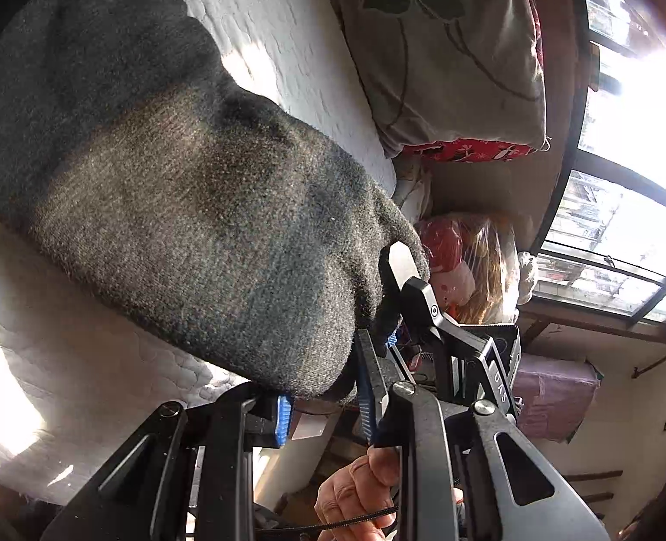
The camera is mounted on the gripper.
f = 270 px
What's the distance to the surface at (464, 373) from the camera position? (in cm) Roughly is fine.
12 cm
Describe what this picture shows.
A black gripper holds a piece of dark grey fabric over a white bed, with pillows, a bright window and a person's hand also in view.
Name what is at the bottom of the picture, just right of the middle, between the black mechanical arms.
It is a person's hand.
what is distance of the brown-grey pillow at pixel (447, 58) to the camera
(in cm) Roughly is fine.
22 cm
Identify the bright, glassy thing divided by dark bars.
It is a window with dark frames.
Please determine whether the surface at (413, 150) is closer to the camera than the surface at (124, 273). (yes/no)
No
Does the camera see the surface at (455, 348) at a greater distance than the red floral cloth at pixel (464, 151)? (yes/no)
No
